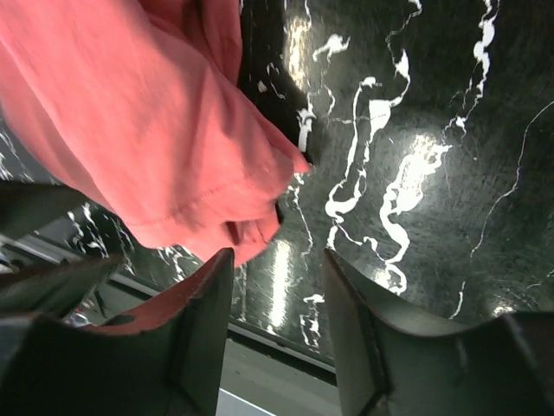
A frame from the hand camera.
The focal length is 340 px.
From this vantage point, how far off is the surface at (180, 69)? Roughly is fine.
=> 167 mm
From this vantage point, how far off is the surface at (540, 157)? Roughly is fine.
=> 183 mm
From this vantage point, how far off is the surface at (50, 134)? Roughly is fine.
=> 237 mm
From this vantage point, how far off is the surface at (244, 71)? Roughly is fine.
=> 228 mm
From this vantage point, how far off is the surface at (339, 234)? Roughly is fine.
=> 264 mm
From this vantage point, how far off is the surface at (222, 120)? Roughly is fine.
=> 188 mm
